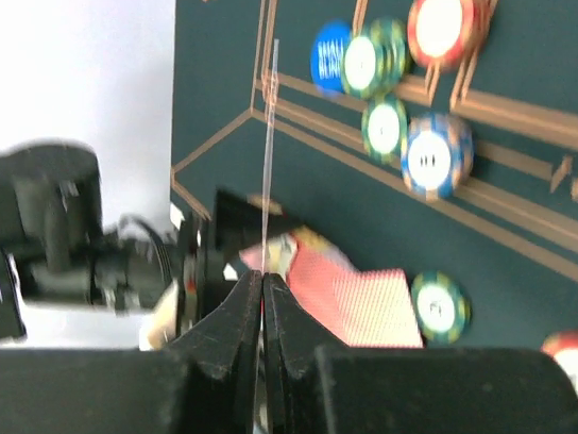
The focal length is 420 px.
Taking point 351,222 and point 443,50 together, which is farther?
point 351,222

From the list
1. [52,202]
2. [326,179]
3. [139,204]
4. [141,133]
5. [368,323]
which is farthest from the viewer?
[139,204]

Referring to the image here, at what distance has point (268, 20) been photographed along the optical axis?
37.6cm

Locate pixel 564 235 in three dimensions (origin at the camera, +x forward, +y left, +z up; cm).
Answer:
(20.3, -13.1, -0.9)

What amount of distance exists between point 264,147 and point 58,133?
33.7 centimetres

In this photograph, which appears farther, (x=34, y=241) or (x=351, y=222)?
(x=351, y=222)

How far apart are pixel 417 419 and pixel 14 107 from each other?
63.4 cm

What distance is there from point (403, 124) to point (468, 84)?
0.046m

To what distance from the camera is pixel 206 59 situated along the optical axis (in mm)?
484

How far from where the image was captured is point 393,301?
11.22 inches

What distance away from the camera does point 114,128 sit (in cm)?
60.4

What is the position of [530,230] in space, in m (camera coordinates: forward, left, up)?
(0.215, -0.122, -0.007)

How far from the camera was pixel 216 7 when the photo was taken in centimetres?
44.9

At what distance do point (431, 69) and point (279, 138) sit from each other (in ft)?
0.538

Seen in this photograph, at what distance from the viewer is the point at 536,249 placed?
214 mm

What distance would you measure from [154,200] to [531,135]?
1.935ft

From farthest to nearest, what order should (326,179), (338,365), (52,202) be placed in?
(326,179)
(52,202)
(338,365)

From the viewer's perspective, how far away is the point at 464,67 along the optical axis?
9.15 inches

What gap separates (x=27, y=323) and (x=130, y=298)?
486 millimetres

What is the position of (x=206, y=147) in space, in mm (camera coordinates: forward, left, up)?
(512, 101, 85)

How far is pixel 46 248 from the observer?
265 millimetres

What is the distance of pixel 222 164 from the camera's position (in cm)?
48.3

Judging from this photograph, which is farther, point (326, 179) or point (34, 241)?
point (326, 179)
